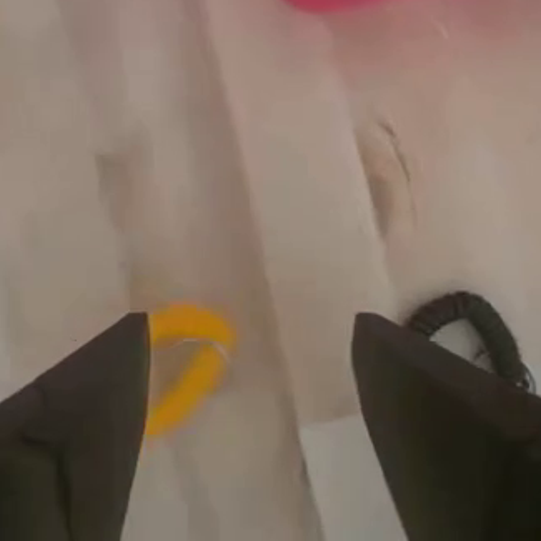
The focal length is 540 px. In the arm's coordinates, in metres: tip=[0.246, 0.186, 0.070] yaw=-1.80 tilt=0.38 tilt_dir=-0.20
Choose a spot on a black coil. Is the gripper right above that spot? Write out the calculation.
Black coil: pixel (476, 333)
Where the gripper would land: (237, 301)
Offset right in the picture: about 0.085 m
Offset up in the picture: about -0.011 m
Picture right, in the arm's axes = (cos(yaw), sin(yaw)) = (cos(-1.80), sin(-1.80)) = (-0.227, -0.974)
Picture up, in the arm's axes = (-sin(yaw), cos(yaw)) = (0.974, -0.227)
Move = offset right * picture right + offset up * picture up = 0.085 * (-0.227, -0.974) + (-0.011) * (0.974, -0.227) = (-0.030, -0.080) m
New position = tip + move = (0.246, 0.186) + (-0.030, -0.080) = (0.216, 0.106) m
Distance to move = sqrt((-0.030)^2 + (-0.080)^2) = 0.085 m
Lined up (within 0.02 m)? 0.085 >= 0.02, so no
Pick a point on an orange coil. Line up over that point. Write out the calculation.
Orange coil: pixel (183, 365)
Where the gripper would land: (237, 301)
Offset right in the picture: about -0.020 m
Offset up in the picture: about -0.022 m
Picture right, in the arm's axes = (cos(yaw), sin(yaw)) = (cos(-1.80), sin(-1.80)) = (-0.227, -0.974)
Picture up, in the arm's axes = (-sin(yaw), cos(yaw)) = (0.974, -0.227)
Move = offset right * picture right + offset up * picture up = -0.020 * (-0.227, -0.974) + (-0.022) * (0.974, -0.227) = (-0.017, 0.024) m
New position = tip + move = (0.246, 0.186) + (-0.017, 0.024) = (0.229, 0.210) m
Distance to move = sqrt((-0.017)^2 + 0.024^2) = 0.029 m
Lined up to begin with (within 0.02 m)? 0.029 >= 0.02, so no
